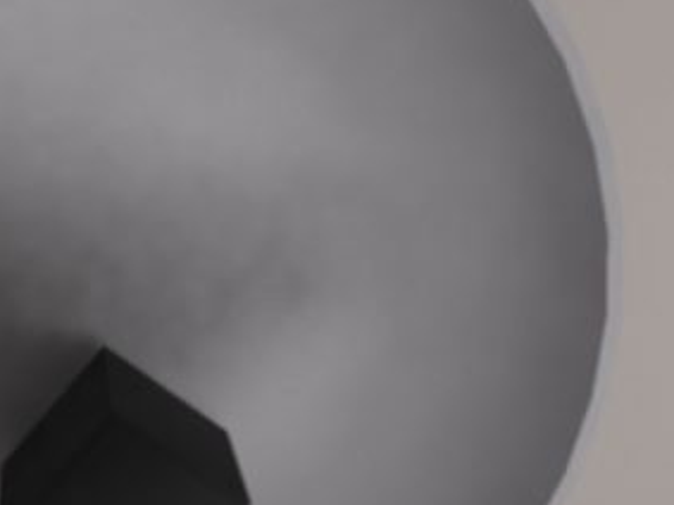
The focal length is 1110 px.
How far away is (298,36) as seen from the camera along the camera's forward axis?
19.5cm

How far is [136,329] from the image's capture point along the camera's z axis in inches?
8.24

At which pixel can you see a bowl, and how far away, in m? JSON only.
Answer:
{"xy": [48, 158], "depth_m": 0.196}

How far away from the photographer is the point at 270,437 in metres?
0.22

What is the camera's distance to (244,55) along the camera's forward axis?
198mm

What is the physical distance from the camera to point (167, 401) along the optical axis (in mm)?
204

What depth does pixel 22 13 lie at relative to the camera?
0.617 ft

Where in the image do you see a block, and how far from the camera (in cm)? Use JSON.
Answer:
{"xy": [120, 491], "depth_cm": 18.2}
